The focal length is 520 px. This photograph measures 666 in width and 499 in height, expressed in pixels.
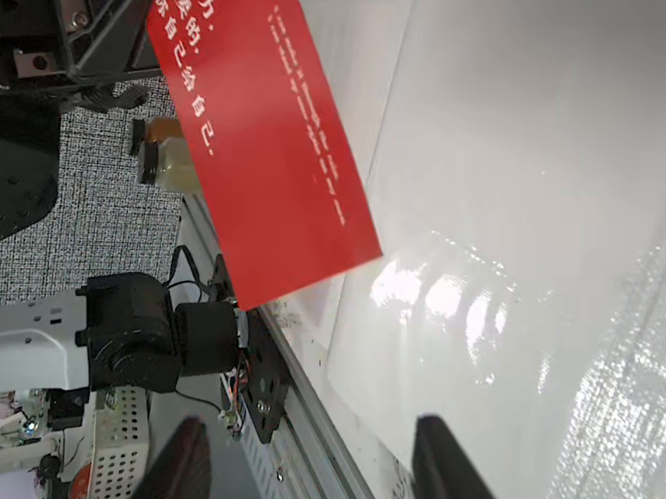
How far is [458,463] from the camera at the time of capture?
8.6 cm

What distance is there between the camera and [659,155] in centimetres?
18.4

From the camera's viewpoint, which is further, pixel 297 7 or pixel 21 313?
pixel 21 313

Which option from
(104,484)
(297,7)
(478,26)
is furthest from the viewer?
(104,484)

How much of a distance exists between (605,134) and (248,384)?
0.400 metres

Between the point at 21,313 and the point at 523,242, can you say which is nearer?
the point at 523,242

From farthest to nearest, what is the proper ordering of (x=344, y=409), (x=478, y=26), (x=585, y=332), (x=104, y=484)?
(x=104, y=484) > (x=344, y=409) > (x=478, y=26) > (x=585, y=332)

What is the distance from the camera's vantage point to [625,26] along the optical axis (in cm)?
19.2

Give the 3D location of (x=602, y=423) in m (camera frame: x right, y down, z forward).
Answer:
(0.099, 0.057, 0.210)

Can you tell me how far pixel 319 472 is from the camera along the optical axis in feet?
1.373

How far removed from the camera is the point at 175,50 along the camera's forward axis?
6.95 inches

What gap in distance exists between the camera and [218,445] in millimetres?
609

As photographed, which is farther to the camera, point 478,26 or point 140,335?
point 140,335

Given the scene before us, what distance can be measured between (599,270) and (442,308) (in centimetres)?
9.0

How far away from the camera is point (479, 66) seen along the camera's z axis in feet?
0.816

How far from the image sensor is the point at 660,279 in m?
0.187

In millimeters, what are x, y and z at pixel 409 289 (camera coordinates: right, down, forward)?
(43, 19, 306)

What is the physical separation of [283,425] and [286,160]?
36.5 centimetres

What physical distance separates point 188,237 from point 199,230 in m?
0.048

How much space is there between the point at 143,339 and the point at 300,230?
0.342 metres

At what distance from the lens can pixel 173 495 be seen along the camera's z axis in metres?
0.081

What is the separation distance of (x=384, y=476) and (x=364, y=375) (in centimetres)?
5.5

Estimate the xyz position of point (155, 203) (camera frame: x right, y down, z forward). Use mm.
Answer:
(-266, -67, 772)
